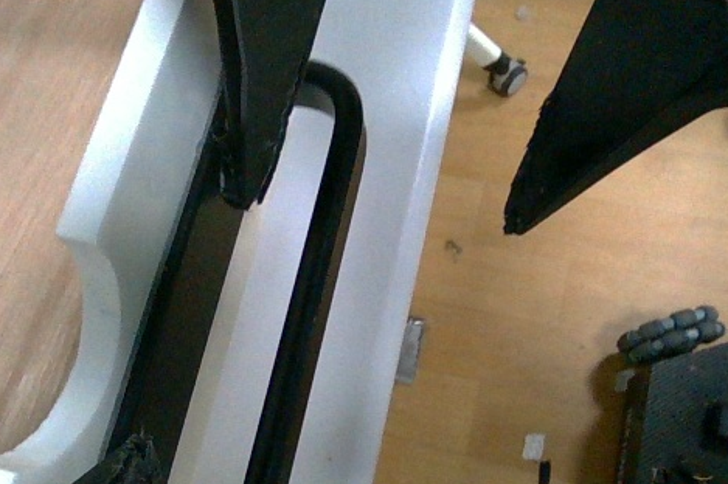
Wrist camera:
Quick one: lateral offset from the jaws to the drawer near (416, 166) (cm)?
Answer: 3.2 right
What direction, left or right, puts the gripper in line with the handle near (309, 337)?
Answer: left
